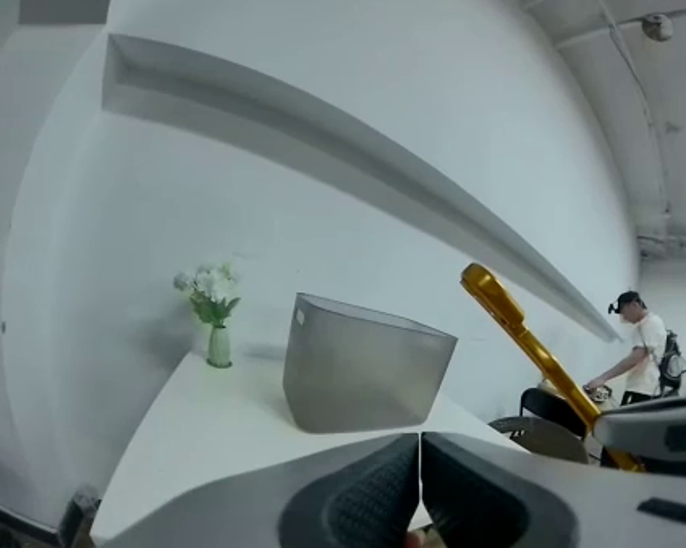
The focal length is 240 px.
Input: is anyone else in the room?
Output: yes, one person
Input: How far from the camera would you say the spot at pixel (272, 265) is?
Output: 0.750 m.
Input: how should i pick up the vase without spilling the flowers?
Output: grip it gently and keep it upright
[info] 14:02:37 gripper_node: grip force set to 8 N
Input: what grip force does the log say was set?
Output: the log says the grip force was set to 8 N.
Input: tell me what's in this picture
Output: a gripper reaches toward a white table with a translucent grey bin and a vase of white flowers, while a person in a cap stands off to the right.
